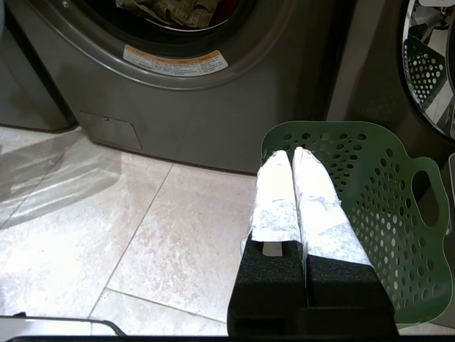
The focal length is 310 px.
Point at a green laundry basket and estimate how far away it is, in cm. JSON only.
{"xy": [360, 151], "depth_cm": 69.1}
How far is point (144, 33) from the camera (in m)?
0.70
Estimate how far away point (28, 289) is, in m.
0.72
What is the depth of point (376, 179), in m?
0.70
